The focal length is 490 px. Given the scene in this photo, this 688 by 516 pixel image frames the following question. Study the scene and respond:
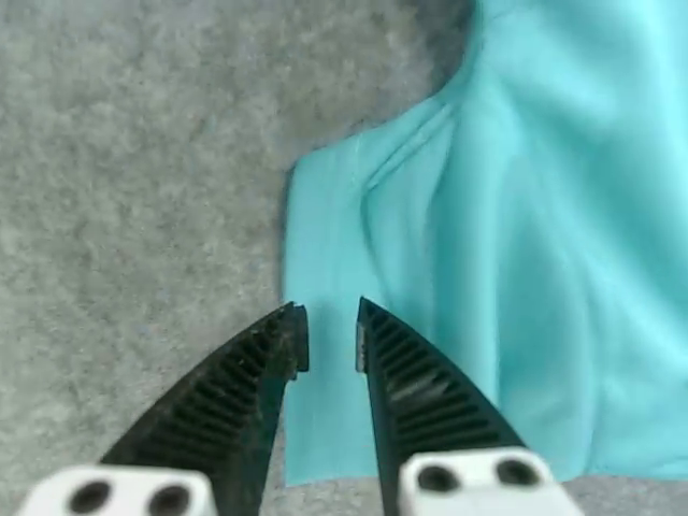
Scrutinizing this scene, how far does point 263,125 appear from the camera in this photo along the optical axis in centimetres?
12.6

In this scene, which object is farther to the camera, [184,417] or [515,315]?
[515,315]

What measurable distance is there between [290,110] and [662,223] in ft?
0.333

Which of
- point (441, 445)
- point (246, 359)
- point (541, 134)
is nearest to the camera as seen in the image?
point (441, 445)

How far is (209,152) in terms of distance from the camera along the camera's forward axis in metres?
0.127

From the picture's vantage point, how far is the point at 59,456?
16.1 cm

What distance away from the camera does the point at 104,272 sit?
13.7cm

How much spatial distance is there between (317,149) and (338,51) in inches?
0.97

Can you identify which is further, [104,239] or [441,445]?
[104,239]

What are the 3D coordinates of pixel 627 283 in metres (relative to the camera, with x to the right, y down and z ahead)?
(0.081, 0.009, 0.137)

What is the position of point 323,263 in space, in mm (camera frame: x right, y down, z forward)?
(-4, 3, 140)

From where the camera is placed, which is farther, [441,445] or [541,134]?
[541,134]

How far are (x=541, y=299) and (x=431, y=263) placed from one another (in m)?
0.033

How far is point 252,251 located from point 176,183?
27 mm

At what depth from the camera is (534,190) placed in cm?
13.2

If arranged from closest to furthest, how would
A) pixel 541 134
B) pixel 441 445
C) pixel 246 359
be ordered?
pixel 441 445
pixel 246 359
pixel 541 134

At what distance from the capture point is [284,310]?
4.99 inches

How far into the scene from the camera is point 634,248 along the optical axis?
0.134 meters

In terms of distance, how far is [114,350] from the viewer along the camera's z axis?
5.80 inches

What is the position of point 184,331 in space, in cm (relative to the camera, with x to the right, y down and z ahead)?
(-4.6, 2.4, 14.7)

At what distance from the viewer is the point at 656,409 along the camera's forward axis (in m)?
0.147

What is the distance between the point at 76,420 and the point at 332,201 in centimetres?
10.8
